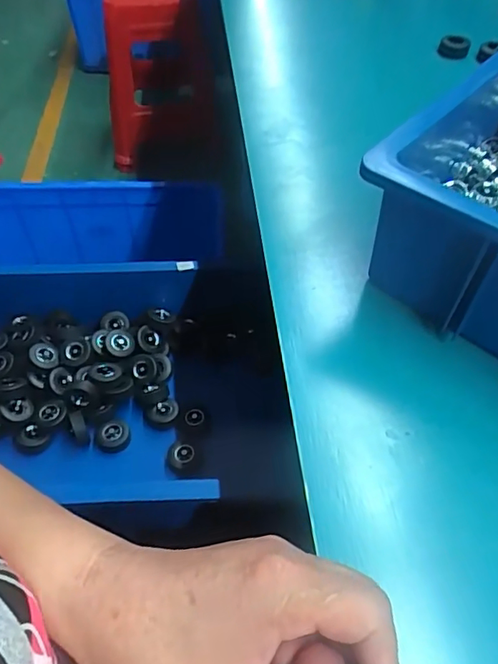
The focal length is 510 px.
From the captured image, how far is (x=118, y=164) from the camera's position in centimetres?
176.5

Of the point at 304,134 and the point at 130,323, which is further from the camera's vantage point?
the point at 130,323

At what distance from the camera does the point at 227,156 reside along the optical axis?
65.97 inches

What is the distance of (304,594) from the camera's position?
0.192m

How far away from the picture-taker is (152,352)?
25.01 inches

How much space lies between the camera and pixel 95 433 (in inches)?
22.94

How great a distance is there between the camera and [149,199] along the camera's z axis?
1147mm

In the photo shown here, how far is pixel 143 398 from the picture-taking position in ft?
1.978

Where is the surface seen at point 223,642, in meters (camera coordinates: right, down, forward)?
(-0.009, 0.112, 0.186)

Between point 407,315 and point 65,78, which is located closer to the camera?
point 407,315

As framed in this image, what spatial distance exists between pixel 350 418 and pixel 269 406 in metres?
0.350

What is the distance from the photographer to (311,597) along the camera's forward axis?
19.1 centimetres

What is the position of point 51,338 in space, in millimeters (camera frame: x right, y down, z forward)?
(-241, 8, 630)

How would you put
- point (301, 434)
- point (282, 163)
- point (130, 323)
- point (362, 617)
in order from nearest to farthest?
1. point (362, 617)
2. point (301, 434)
3. point (282, 163)
4. point (130, 323)

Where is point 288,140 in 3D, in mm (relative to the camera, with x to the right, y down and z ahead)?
(43, -210, 564)

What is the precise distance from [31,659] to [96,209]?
1.073 m

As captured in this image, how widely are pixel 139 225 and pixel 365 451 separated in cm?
102.7

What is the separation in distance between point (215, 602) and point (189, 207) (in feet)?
3.604

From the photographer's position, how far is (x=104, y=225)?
3.978 feet

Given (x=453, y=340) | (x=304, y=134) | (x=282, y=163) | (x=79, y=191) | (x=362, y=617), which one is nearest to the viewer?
(x=362, y=617)

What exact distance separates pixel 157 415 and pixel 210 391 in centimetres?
11.4

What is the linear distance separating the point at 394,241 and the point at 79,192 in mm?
899

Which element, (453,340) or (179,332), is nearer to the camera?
(453,340)
